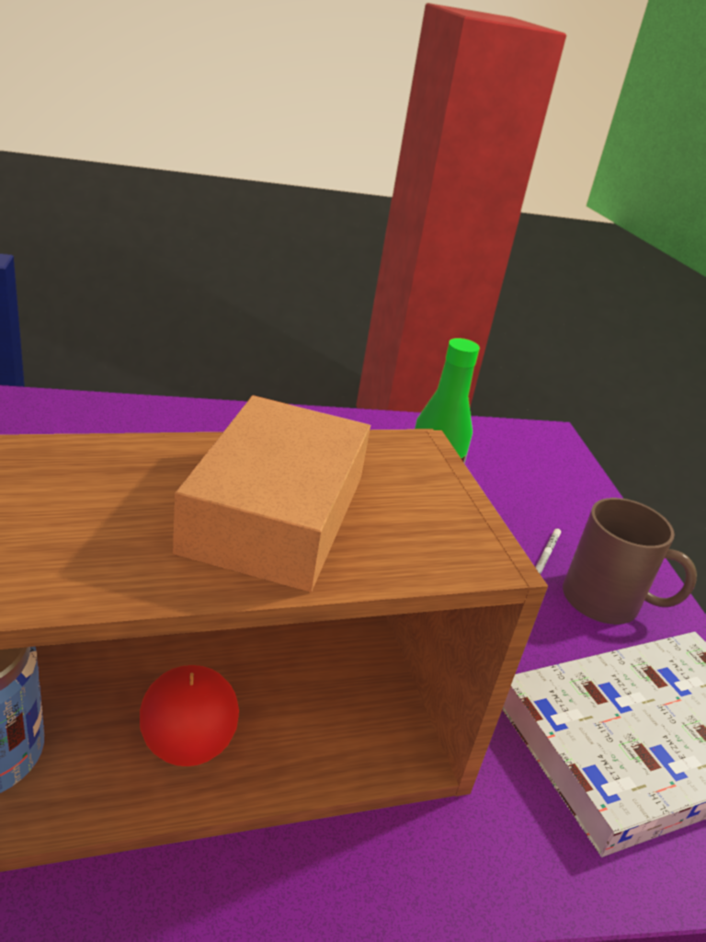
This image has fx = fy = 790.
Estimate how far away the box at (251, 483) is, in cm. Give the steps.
True span ≈ 10.2 cm
Edges: (195, 468), (346, 510)
Apparent span = √((346 - 195)² + (510 - 468)²) = 157 px
Depth = focal length × true span / apparent span = 790 × 10.2 / 157 = 51.3 cm
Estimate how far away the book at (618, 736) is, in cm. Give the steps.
True span ≈ 16.7 cm
Edges: (599, 655), (643, 840)
Apparent span = √((643 - 599)² + (840 - 655)²) = 190 px
Depth = focal length × true span / apparent span = 790 × 16.7 / 190 = 69.4 cm
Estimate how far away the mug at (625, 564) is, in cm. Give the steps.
True span ≈ 11.9 cm
Edges: (577, 546), (692, 590)
Apparent span = √((692 - 577)² + (590 - 546)²) = 123 px
Depth = focal length × true span / apparent span = 790 × 11.9 / 123 = 76.4 cm
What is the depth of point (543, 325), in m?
3.50
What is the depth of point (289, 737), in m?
0.63
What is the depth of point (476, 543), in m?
0.54
